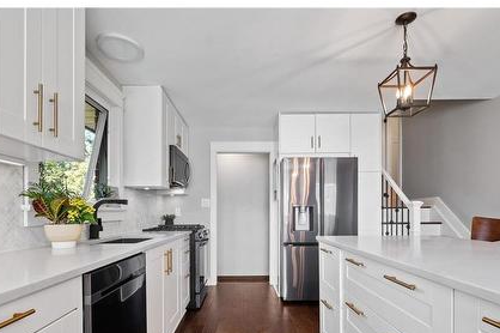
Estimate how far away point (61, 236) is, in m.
1.527
